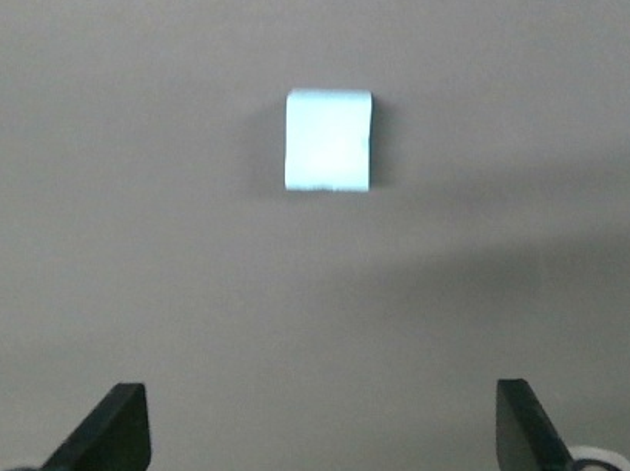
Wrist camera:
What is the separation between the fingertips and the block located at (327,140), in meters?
The block located at (327,140) is 0.268 m away.
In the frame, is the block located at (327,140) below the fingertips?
No.
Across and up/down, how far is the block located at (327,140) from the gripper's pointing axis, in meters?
Move 0.014 m left and 0.077 m up.
